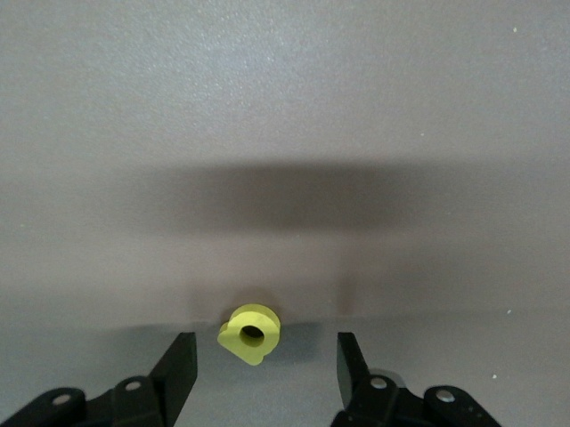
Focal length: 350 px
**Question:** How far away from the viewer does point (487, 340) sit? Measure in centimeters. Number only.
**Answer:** 16.9

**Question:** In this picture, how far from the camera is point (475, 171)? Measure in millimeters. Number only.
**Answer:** 147

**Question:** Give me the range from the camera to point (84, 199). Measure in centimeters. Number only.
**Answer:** 14.6

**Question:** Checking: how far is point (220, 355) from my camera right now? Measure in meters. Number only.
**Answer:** 0.167

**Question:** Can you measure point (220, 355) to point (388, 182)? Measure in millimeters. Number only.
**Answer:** 113

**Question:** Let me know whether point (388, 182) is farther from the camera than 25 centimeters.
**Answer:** No

